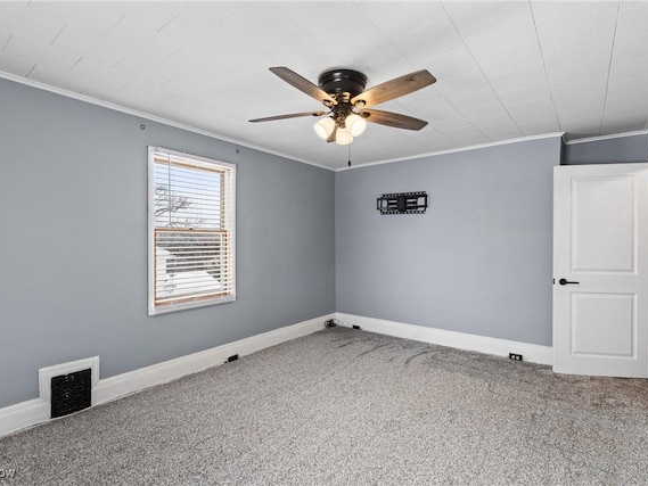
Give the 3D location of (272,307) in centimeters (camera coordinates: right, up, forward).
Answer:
(-66, -83, 444)

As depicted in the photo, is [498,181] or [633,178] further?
[498,181]

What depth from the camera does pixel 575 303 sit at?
360cm

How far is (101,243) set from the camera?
2879 millimetres

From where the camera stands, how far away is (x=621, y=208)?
3.49m

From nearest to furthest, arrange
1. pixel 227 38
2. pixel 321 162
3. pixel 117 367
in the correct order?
1. pixel 227 38
2. pixel 117 367
3. pixel 321 162

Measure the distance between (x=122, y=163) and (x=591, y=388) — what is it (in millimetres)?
4621

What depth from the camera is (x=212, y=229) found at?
375 centimetres

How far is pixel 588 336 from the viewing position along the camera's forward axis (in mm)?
3568

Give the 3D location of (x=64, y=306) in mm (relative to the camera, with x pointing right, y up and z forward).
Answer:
(-2009, -493, 2664)

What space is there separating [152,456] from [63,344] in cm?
121

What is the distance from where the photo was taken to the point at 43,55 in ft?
7.03

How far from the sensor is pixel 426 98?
279cm

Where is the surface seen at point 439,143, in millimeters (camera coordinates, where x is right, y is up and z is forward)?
(1344, 1162, 4149)

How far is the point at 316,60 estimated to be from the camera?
2183 millimetres

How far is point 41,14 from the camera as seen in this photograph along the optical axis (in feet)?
5.78

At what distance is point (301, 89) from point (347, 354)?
3045 millimetres

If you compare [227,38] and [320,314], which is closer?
[227,38]

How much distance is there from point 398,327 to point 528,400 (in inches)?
80.3

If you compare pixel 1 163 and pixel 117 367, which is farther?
pixel 117 367

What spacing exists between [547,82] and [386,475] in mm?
2812

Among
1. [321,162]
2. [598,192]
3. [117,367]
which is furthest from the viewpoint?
[321,162]

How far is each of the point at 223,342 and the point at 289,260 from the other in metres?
1.39
